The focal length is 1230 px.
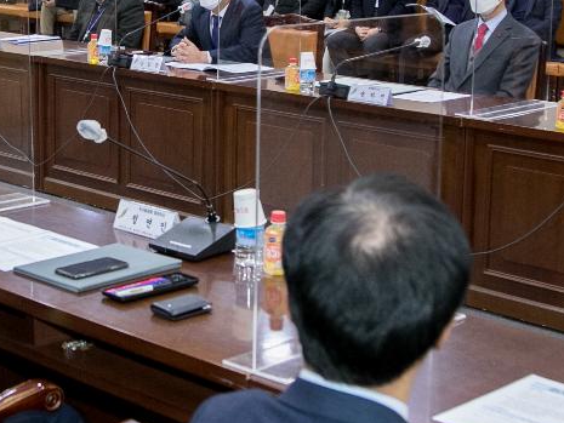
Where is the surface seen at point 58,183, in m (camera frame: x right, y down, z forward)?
(-1.16, -0.14, 6.34)

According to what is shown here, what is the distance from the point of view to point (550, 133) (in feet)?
14.8

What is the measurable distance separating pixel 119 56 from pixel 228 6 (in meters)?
0.72

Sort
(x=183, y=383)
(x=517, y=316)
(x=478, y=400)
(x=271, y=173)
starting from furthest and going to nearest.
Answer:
(x=517, y=316), (x=271, y=173), (x=183, y=383), (x=478, y=400)

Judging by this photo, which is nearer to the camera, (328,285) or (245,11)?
(328,285)

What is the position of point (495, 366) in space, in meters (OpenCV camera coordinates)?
(0.37, 0.27, 2.28)

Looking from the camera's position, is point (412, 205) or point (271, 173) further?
point (271, 173)

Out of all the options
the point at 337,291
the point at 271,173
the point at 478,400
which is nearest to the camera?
the point at 337,291

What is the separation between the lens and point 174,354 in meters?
2.24

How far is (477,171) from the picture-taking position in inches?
188

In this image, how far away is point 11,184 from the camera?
3.86 metres

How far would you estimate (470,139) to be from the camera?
15.6 feet

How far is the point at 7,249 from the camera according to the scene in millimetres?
2855

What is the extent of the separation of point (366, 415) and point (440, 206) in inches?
9.9

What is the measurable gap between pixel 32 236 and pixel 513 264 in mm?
2324

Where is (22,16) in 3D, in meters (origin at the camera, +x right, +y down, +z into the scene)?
(-1.60, -1.20, 7.41)

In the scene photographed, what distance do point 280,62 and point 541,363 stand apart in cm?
190

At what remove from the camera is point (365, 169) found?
3661 mm

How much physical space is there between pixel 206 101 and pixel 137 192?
67 centimetres

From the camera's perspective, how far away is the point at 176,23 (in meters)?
10.0

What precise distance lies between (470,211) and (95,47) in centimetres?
219

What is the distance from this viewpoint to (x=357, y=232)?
139 centimetres
